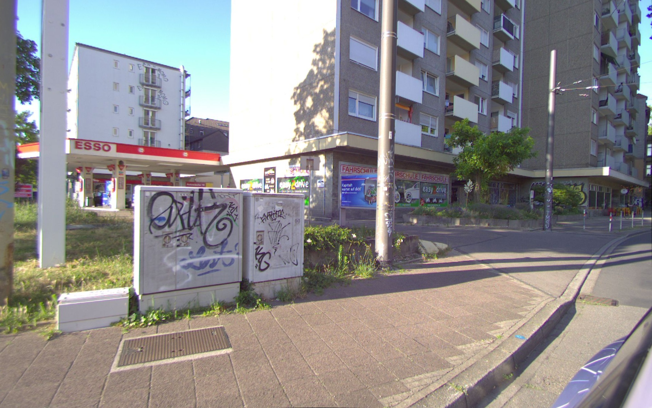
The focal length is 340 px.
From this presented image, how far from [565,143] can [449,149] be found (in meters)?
14.7

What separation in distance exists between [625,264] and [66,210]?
11889 millimetres

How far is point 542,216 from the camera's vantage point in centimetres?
1787

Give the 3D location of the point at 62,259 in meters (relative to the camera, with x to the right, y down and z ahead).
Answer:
(-4.09, 0.90, 5.32)

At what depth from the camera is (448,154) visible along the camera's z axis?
21645 mm

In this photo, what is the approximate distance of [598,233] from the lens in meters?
15.2

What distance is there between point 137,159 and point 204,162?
15.4 feet

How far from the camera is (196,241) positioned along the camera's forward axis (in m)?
3.90

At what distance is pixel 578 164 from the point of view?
29888mm

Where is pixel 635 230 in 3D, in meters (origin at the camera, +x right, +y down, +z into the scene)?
(15.54, 1.44, 16.70)

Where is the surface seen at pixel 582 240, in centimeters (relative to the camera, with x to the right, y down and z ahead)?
(976, 143, 1259)

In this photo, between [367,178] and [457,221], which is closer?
[367,178]

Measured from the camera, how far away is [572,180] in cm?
3022

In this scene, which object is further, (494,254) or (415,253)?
(494,254)

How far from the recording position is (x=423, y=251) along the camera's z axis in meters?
8.06

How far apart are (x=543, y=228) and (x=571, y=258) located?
8250mm

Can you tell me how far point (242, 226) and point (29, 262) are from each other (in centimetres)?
390

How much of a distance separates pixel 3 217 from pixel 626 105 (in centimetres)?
4872

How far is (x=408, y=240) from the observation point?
25.8ft

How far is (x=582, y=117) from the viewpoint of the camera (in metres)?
29.7

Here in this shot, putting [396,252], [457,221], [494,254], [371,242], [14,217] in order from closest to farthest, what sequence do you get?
[14,217] < [371,242] < [396,252] < [494,254] < [457,221]

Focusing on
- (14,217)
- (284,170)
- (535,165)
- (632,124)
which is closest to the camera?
(14,217)

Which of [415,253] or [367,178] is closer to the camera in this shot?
[415,253]
